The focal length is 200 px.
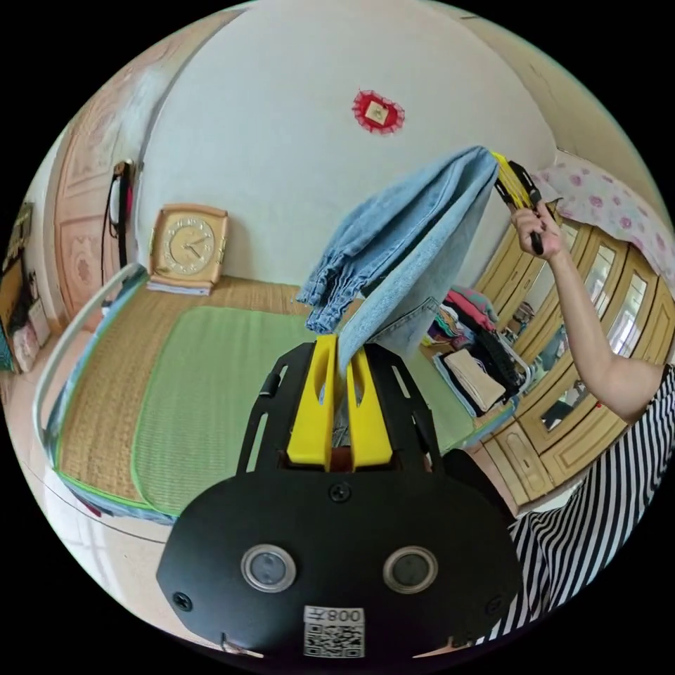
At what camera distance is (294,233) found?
884mm

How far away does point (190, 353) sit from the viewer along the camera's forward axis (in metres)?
0.537

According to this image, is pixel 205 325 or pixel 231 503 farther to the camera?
pixel 205 325

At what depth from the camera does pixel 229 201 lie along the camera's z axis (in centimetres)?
67.3

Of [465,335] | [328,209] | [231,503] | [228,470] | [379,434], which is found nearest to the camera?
[231,503]

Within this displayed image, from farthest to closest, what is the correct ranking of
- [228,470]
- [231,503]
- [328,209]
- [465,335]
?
[465,335] → [328,209] → [228,470] → [231,503]

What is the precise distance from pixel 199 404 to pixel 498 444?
2139 millimetres

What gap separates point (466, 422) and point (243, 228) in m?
1.380

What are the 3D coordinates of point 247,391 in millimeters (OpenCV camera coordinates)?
(-272, 134, 521)

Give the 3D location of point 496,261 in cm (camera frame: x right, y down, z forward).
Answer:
(129.3, -70.1, 126.0)

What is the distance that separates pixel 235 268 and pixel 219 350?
548mm

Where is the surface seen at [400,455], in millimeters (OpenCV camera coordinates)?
(20, 38, 61)

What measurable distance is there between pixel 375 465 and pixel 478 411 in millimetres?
1026

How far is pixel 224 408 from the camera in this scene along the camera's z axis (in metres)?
0.453

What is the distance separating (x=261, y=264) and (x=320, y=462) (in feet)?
3.557

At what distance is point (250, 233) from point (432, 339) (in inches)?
46.63

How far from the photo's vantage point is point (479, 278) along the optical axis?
151.0 cm

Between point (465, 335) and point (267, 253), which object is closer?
point (267, 253)

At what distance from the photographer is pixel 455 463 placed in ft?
1.775

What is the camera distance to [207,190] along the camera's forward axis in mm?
598

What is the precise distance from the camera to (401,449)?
63 mm

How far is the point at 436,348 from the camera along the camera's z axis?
1.187m

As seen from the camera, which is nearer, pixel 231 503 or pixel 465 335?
pixel 231 503
